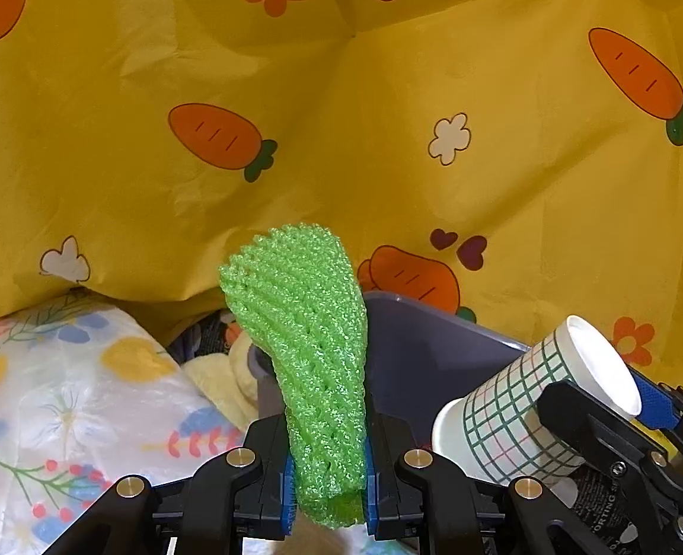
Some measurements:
proximity winner the surface at [312, 486] vs the surface at [610, 113]: the surface at [312, 486]
farther of the surface at [478, 544] and the surface at [386, 102]: the surface at [386, 102]
farther of the surface at [261, 313] and the surface at [591, 172]: the surface at [591, 172]
the surface at [478, 544] distance from the surface at [386, 102]: 20.0 inches
real distance the surface at [610, 113] to the surface at [312, 486]: 18.0 inches
